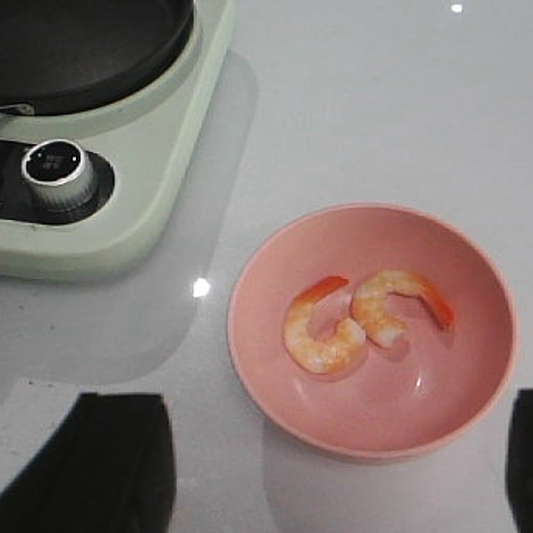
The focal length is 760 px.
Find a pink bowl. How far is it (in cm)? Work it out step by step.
Pixel: (406, 398)
Endpoints: (245, 267), (498, 394)
Apparent size = sqrt((498 - 245)^2 + (394 - 267)^2) = 283 px
Physical size ≈ 13.2 cm
Distance = focal length * physical size / apparent size = 760 * 13.2 / 283 = 35.4 cm
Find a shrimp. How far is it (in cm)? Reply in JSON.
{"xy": [323, 357], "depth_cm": 39.1}
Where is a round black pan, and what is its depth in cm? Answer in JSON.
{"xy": [58, 16], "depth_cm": 48.3}
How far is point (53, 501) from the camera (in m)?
0.092
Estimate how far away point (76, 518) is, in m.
0.089
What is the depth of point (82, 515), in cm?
8.9
